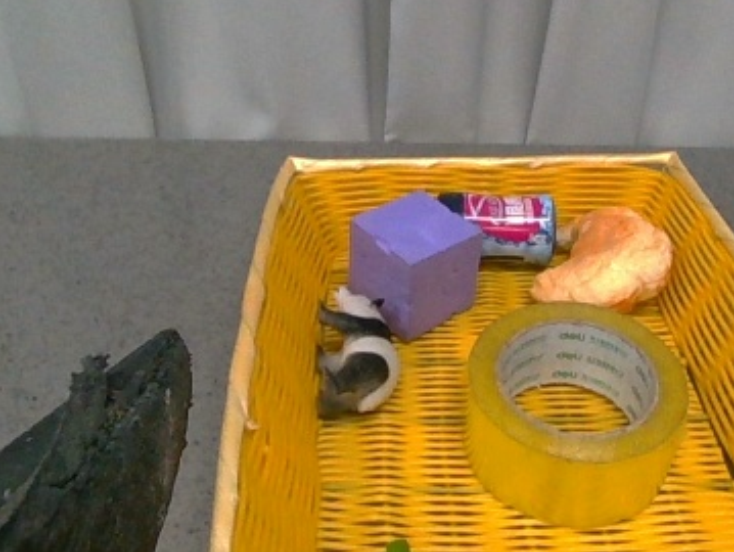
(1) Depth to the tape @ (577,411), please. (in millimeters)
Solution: 454 mm
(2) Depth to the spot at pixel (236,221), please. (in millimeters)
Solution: 614 mm
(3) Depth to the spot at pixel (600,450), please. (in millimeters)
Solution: 366 mm
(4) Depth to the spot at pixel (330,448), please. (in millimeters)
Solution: 434 mm
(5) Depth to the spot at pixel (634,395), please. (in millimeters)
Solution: 429 mm
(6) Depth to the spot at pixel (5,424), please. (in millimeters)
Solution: 463 mm
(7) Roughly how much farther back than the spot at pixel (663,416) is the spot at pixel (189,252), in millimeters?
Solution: 203 mm
